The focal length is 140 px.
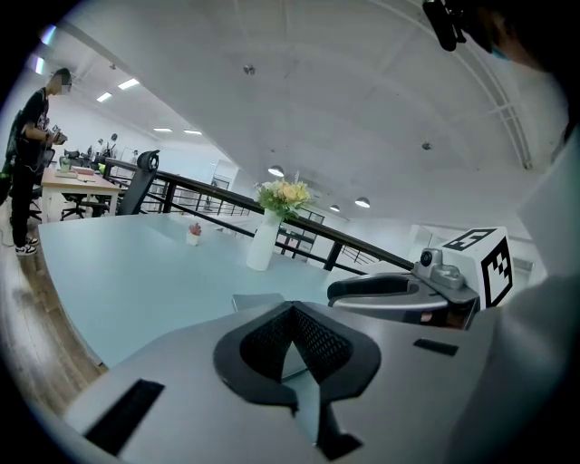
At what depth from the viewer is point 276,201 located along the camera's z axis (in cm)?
45.2

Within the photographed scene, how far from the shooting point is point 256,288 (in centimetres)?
40.0

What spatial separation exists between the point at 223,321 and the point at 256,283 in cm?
38.6

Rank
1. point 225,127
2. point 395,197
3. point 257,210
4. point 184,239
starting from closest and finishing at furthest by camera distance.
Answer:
1. point 184,239
2. point 257,210
3. point 225,127
4. point 395,197

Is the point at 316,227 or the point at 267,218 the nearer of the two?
the point at 267,218

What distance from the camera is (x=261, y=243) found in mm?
508

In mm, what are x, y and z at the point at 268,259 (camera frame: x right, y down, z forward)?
(-84, 105, 539)

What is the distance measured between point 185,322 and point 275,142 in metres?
4.882

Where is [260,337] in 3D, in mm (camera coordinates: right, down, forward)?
(-16, 58, 65)

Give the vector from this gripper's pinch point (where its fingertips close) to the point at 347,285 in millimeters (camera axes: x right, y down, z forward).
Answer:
(58, 5, 33)

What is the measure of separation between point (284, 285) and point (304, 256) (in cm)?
51.3

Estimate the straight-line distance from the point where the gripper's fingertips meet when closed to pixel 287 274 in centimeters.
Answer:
50.3

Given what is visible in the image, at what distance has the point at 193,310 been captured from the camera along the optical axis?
0.226m

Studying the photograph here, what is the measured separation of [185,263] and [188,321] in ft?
0.731

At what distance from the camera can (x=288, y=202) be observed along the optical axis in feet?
1.424

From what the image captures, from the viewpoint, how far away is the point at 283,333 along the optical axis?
0.280 feet

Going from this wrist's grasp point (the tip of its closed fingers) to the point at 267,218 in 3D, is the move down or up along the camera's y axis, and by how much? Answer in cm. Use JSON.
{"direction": "up", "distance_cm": 10.9}

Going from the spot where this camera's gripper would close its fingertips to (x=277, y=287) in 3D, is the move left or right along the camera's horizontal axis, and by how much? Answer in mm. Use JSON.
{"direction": "left", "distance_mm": 49}

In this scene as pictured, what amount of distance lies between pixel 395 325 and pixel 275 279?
1.579ft

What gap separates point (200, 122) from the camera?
81.09 inches

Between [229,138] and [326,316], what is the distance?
4.290m

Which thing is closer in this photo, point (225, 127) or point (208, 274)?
point (208, 274)

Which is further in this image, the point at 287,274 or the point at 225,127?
the point at 225,127

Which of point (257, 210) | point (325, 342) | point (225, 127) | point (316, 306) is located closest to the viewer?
point (325, 342)

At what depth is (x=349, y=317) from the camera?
0.071 meters

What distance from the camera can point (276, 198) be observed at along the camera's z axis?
1.483 ft

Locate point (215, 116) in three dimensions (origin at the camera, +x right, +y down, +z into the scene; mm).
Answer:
(-1604, -2538, 2193)
